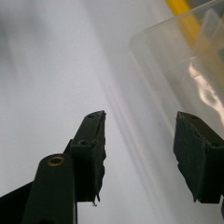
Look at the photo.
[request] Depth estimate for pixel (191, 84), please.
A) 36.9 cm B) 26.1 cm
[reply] B
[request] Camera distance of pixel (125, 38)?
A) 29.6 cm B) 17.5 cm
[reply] A
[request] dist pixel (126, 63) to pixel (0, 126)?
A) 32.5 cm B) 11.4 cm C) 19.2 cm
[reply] C
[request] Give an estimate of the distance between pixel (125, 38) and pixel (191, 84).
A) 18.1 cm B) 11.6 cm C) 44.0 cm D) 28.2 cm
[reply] B
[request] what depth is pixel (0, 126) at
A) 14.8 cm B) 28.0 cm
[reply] B
